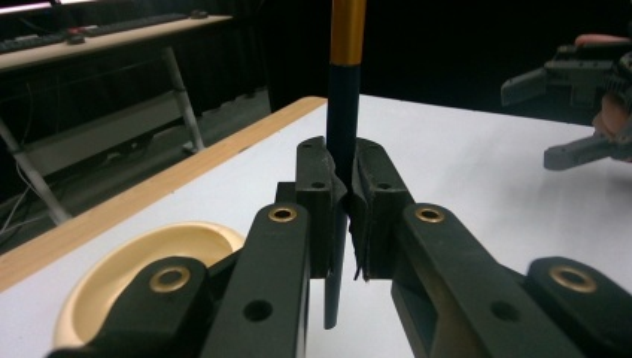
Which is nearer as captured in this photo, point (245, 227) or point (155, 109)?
point (245, 227)

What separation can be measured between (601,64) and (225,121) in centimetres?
217.3

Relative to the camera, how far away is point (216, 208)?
1.235ft

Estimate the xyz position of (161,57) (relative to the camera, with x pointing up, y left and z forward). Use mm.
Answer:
(595, 754, 1572)

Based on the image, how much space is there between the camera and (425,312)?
0.244 feet

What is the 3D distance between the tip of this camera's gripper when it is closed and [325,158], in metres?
0.009

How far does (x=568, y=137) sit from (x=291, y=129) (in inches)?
15.88

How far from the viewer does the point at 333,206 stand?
8.7 centimetres

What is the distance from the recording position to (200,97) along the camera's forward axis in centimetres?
226.9

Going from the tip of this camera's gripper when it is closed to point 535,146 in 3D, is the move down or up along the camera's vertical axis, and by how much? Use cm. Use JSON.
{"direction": "up", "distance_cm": 3.9}

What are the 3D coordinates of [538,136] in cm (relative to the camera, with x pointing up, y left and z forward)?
(6.0, -31.4, 45.3)

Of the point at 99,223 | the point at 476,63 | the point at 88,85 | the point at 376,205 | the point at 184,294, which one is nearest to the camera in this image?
the point at 184,294

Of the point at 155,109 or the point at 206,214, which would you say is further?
the point at 155,109

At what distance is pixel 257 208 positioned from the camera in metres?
0.370

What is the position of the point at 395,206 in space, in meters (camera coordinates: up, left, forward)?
(-0.007, -0.020, 0.083)

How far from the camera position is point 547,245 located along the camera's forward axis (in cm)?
28.7

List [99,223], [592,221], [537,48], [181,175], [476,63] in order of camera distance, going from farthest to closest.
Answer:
1. [476,63]
2. [537,48]
3. [181,175]
4. [99,223]
5. [592,221]

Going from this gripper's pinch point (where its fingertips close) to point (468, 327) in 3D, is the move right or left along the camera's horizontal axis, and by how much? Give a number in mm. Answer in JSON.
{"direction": "right", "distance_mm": 19}

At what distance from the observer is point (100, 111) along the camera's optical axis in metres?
1.521

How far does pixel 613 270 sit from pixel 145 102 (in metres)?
1.836

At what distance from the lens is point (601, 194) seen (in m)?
0.338

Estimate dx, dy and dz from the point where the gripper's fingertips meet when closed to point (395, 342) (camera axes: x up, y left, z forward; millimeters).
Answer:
(-119, -51, 117)

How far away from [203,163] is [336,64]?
454 mm

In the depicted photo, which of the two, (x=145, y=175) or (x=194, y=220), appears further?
(x=145, y=175)

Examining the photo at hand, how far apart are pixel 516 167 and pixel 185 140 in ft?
6.560

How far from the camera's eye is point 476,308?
0.169ft
